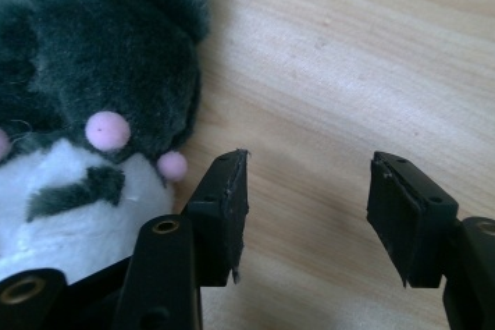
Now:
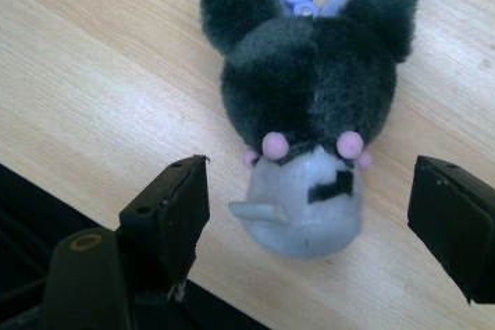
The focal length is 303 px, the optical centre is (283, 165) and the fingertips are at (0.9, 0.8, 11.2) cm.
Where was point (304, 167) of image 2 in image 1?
[27, 169]
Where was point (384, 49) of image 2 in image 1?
[158, 15]
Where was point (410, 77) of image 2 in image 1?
[239, 66]
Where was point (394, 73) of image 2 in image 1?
[190, 48]
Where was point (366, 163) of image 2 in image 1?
[173, 166]
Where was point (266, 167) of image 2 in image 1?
out of view
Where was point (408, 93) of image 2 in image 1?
[240, 86]
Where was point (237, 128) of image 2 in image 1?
out of view
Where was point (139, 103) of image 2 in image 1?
out of view
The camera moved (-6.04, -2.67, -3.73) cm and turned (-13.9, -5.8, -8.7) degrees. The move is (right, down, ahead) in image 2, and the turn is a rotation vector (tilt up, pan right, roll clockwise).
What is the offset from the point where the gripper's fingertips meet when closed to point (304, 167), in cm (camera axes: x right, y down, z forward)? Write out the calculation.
Match in image 1: (27, 169)
Lens distortion: small
Corrected for the turn = (27, 169) rotated by (13.9, 5.8, 8.7) degrees = (74, 61)
Disparity in x = 74 - 304 = -230 px
Pixels from centre = 74 - 283 = -209 px
Depth = (focal length × move right - pixels from centre × move ahead) / disparity = (303 × (-6.04) - (-209) × (-3.73)) / (-230) = (-1830.12 - 779.57) / (-230) = -2609.69 / (-230) = 11.3 cm
Right of the camera = (x - centre x) × depth / focal length = (304 - 283) × 11.3 / 303 = 0.8 cm
Down from the camera = (y - centre y) × depth / focal length = (167 - 165) × 11.3 / 303 = 0.1 cm
Offset = (right, down, depth) - fingertips = (0.8, 0.1, 11.3) - (0.9, 0.8, 11.2) = (-0.1, -0.7, 0.1) cm
Would the fingertips close on that exact spot? yes
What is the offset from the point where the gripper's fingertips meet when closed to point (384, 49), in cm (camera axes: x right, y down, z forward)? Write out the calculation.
Match in image 1: (158, 15)
Lens distortion: small
Corrected for the turn = (158, 15) rotated by (13.9, 5.8, 8.7) degrees = (207, -102)
Disparity in x = 207 - 384 = -177 px
Pixels from centre = 207 - 283 = -76 px
Depth = (focal length × move right - pixels from centre × move ahead) / disparity = (303 × (-6.04) - (-76) × (-3.73)) / (-177) = (-1830.12 - 283.48) / (-177) = -2113.6 / (-177) = 11.9 cm
Right of the camera = (x - centre x) × depth / focal length = (384 - 283) × 11.9 / 303 = 4.0 cm
Down from the camera = (y - centre y) × depth / focal length = (49 - 165) × 11.9 / 303 = -4.6 cm
Offset = (right, down, depth) - fingertips = (4.0, -4.6, 11.9) - (0.9, 0.8, 11.2) = (3.1, -5.4, 0.7) cm
Would the fingertips close on that exact spot? no
